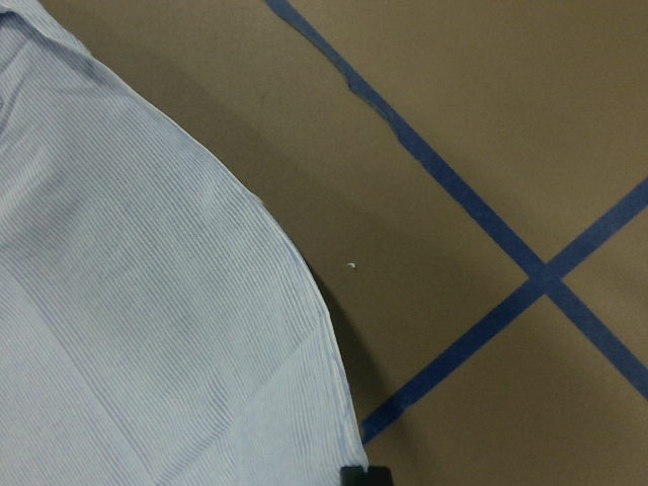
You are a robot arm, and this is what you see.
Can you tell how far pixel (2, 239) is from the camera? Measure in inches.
10.0
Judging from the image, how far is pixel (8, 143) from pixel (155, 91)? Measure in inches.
3.4
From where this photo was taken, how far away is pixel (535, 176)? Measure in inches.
9.3
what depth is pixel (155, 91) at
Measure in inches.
11.3
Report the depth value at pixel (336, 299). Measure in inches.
10.0
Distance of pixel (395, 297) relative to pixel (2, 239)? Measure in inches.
8.5
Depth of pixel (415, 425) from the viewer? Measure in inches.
9.4
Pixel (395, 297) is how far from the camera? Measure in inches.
9.7
